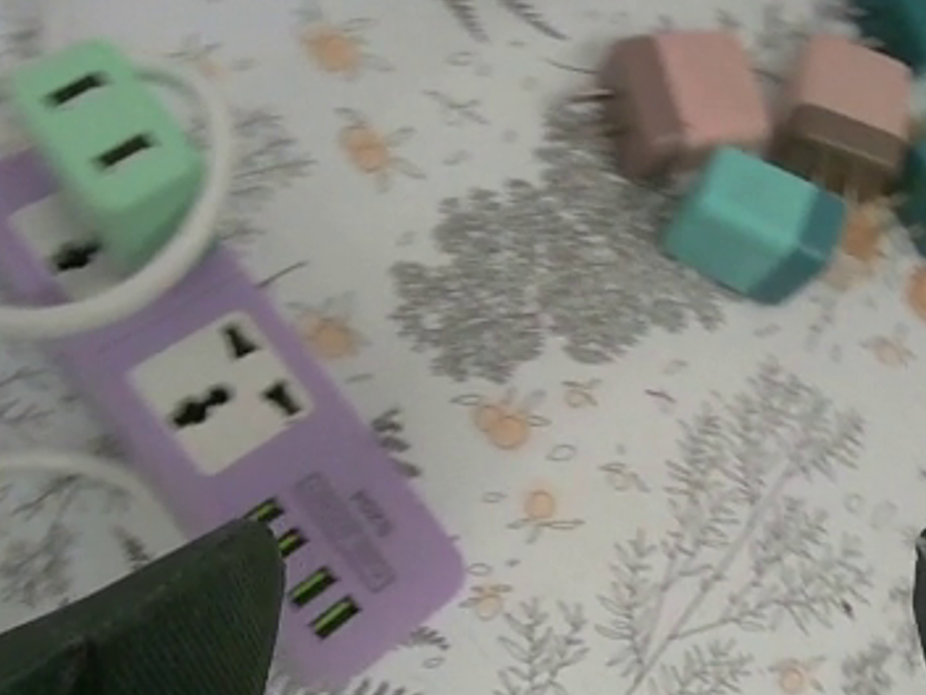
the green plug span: 2 inches.
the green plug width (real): 1 inch.
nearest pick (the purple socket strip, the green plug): The green plug.
